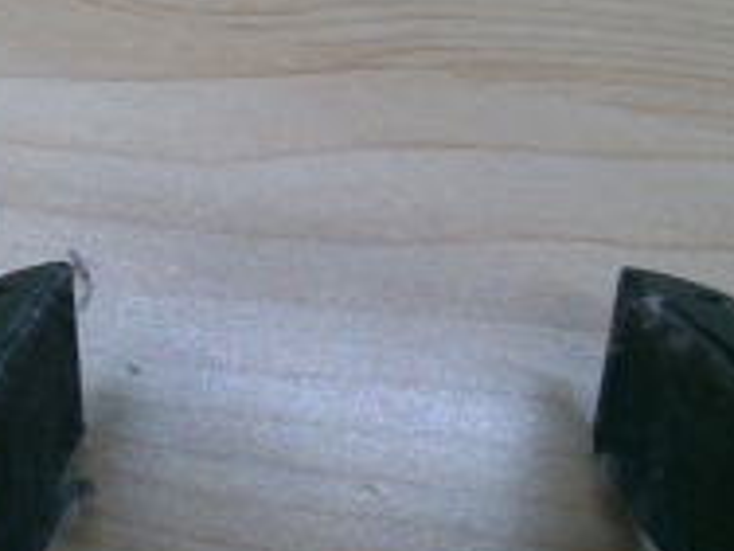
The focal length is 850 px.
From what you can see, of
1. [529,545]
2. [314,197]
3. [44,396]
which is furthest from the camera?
[314,197]

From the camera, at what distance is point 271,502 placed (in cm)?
9.8

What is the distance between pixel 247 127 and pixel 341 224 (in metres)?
0.02

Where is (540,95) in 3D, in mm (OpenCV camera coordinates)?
(26, -27, 134)

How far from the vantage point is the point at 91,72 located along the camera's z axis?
128mm

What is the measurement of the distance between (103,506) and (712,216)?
3.58 inches

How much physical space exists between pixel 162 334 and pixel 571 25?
0.275 ft

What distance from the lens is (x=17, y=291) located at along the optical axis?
0.08 metres

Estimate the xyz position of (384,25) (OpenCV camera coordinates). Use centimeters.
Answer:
(0.2, -4.0, 13.9)

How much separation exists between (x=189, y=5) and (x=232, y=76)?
0.02 m

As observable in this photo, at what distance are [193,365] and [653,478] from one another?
0.178 feet

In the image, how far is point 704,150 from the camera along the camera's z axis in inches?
5.17

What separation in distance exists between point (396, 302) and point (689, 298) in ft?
0.13

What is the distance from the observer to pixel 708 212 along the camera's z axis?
0.412ft

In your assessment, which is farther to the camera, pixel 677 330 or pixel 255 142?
pixel 255 142

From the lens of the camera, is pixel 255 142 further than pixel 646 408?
Yes

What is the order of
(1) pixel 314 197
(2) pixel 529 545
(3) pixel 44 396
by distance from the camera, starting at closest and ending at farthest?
(3) pixel 44 396, (2) pixel 529 545, (1) pixel 314 197

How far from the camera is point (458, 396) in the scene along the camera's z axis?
10.7 centimetres

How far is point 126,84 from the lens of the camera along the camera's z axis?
128mm

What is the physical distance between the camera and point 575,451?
105mm

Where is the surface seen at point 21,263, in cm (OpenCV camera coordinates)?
(-4.7, -0.2, 11.0)

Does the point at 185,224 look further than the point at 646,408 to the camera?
Yes

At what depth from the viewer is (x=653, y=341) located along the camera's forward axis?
85mm
